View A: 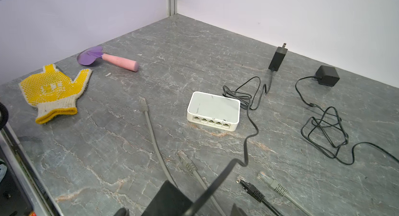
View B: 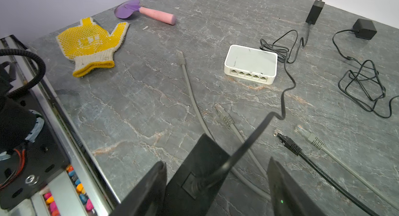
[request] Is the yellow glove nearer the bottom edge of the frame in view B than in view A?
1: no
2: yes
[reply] 1
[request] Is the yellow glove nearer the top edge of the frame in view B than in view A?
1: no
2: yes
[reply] 2
